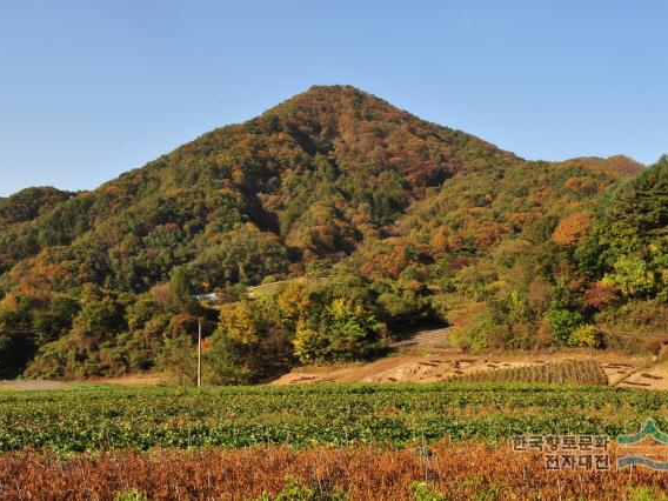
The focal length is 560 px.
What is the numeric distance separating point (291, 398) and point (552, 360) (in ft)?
71.0

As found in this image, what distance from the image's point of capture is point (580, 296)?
45.6 metres

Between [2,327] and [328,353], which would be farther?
[2,327]

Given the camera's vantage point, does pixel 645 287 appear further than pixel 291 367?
No

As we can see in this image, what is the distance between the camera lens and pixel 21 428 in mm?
20100

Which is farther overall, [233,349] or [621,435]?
[233,349]

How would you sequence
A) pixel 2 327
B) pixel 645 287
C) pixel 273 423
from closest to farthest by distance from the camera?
pixel 273 423 → pixel 645 287 → pixel 2 327

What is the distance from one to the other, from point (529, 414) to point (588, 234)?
1289 inches

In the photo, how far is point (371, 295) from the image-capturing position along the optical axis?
57054 mm

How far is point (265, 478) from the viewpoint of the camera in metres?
11.2

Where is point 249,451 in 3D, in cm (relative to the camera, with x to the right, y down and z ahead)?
(-215, 513, 1444)

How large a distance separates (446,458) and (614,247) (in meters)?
40.7

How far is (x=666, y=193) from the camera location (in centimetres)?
4691

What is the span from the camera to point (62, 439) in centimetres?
1824

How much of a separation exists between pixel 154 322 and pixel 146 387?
16.6 metres

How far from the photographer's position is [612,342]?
137 feet

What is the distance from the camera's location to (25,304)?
219 ft

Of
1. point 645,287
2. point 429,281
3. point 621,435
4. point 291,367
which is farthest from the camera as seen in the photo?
point 429,281

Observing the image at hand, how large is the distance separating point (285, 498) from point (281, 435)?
26.3 feet

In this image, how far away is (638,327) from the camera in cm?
4379

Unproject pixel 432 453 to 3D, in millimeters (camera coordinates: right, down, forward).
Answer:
(2389, 4939, 13729)

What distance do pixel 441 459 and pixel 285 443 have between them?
517cm

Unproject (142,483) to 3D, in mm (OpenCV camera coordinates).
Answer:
(-3844, 4697, 11359)
